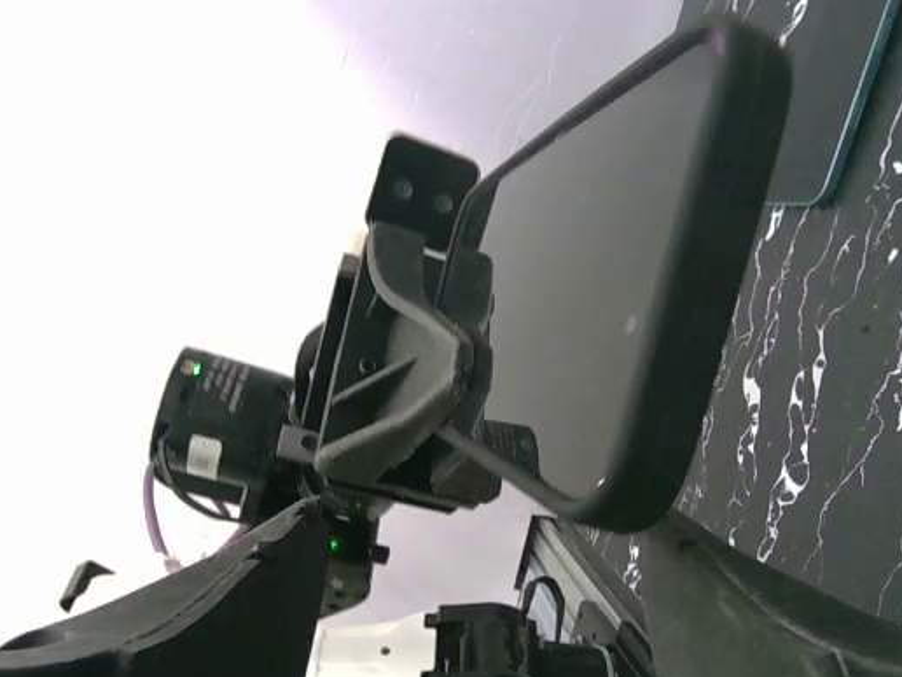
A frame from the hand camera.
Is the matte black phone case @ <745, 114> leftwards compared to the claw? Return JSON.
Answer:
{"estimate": false}
